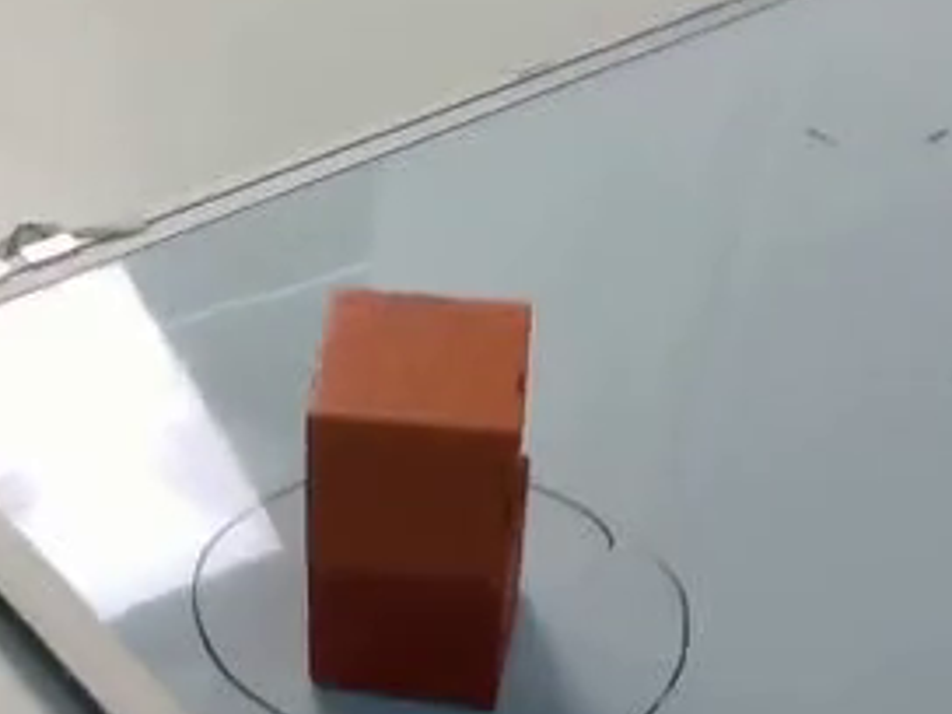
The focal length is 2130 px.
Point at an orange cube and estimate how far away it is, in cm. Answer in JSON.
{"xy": [421, 376], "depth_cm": 49.5}
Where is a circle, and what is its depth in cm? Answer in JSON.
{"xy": [600, 645], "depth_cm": 57.5}
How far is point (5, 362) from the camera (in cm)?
65.3
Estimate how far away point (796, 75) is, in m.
0.801
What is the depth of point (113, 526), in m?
0.601
